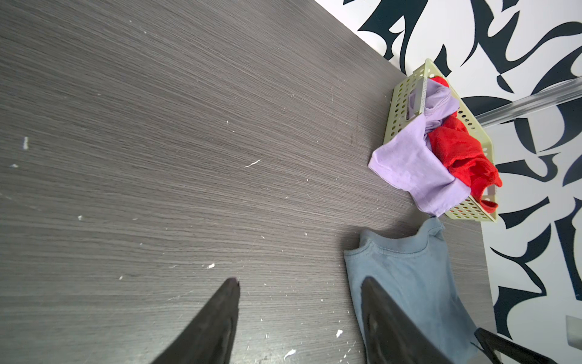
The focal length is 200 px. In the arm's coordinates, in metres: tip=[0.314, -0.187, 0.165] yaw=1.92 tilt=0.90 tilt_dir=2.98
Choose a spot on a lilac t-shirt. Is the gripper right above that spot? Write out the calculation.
Lilac t-shirt: at (409, 170)
Going straight down, the gripper lands at: (221, 262)
Offset right in the image ≈ 0.304 m
Offset up in the image ≈ 0.132 m
Image right, in the arm's axes = (cos(yaw), sin(yaw)) = (cos(1.92), sin(1.92)) = (-0.342, 0.940)
Image up, in the arm's axes = (-sin(yaw), cos(yaw)) = (-0.940, -0.342)
Move = offset right × image right + offset up × image up = 0.304 × (-0.342, 0.940) + 0.132 × (-0.940, -0.342) = (-0.228, 0.241) m
New position = tip + move = (0.314, -0.187) + (-0.228, 0.241) = (0.086, 0.054) m
Length of the move = √((-0.228)² + 0.241²) = 0.332 m
Lined up (within 0.02 m)? 0.332 ≥ 0.02, so no
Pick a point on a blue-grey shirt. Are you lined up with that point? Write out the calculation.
Blue-grey shirt: at (409, 284)
Going straight down, the gripper lands at: (221, 262)
Offset right in the image ≈ 0.309 m
Offset up in the image ≈ -0.048 m
Image right, in the arm's axes = (cos(yaw), sin(yaw)) = (cos(1.92), sin(1.92)) = (-0.342, 0.940)
Image up, in the arm's axes = (-sin(yaw), cos(yaw)) = (-0.940, -0.342)
Move = offset right × image right + offset up × image up = 0.309 × (-0.342, 0.940) + (-0.048) × (-0.940, -0.342) = (-0.061, 0.307) m
New position = tip + move = (0.314, -0.187) + (-0.061, 0.307) = (0.253, 0.120) m
Length of the move = √((-0.061)² + 0.307²) = 0.313 m
Lined up (within 0.02 m)? 0.313 ≥ 0.02, so no
